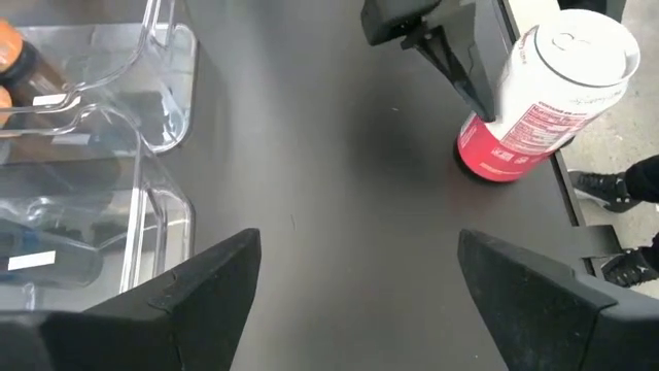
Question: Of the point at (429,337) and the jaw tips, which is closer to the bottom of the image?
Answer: The point at (429,337)

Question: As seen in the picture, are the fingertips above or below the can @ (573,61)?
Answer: Below

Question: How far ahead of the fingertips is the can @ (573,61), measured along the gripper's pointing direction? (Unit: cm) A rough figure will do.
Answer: About 10 centimetres

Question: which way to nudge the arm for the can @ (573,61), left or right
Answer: Right

